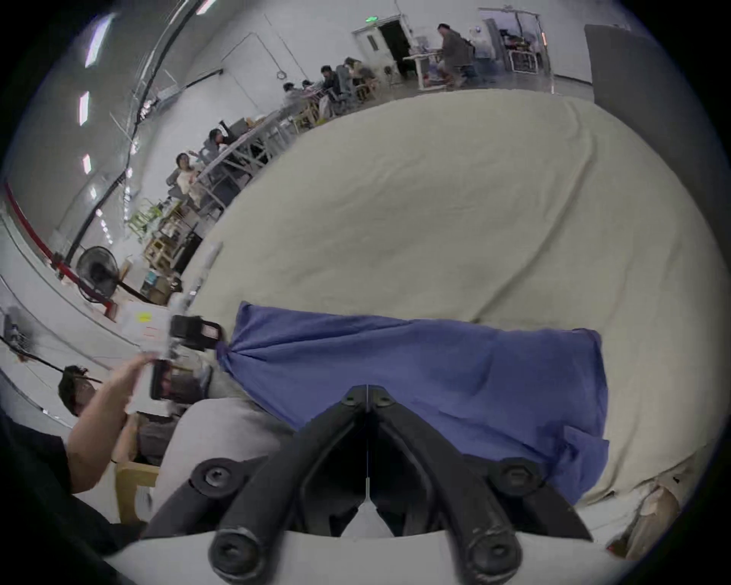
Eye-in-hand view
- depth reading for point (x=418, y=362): 22.3 centimeters
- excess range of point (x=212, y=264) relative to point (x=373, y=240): 29.3 centimeters
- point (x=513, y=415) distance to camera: 15.4 centimeters
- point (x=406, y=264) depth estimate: 30.2 centimeters
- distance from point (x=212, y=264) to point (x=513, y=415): 87.6 centimeters
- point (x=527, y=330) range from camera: 19.0 centimeters
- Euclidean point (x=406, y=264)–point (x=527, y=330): 18.0 centimeters
